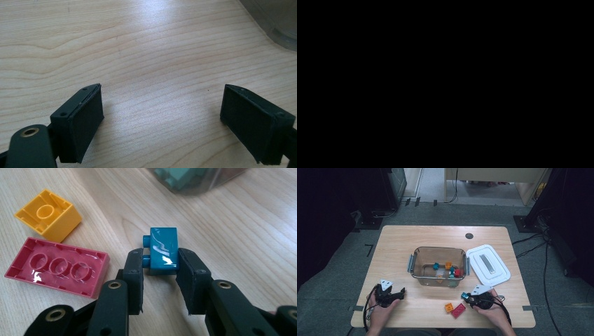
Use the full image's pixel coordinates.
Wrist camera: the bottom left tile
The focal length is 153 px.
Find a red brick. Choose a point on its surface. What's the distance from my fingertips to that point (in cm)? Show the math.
Where the fingertips would meet: pixel (160, 260), depth ≈ 11.2 cm
Red brick: pixel (58, 268), depth ≈ 10.8 cm
Ahead = object depth - fingertip depth = 10.8 - 11.2 = -0.4 cm
Right of the fingertips ≈ -7.3 cm
Down from the fingertips ≈ 0.5 cm
Straight-line distance = sqrt(ahead^2 + right^2 + down^2) = sqrt((-0.4)^2 + (-7.3)^2 + 0.5^2) = 7.3 cm
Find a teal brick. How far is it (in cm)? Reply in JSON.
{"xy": [162, 251], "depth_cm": 9.0}
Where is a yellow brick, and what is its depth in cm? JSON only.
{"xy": [49, 215], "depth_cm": 11.9}
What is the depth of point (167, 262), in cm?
8.8
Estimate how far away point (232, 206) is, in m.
0.138
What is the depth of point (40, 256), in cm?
11.0
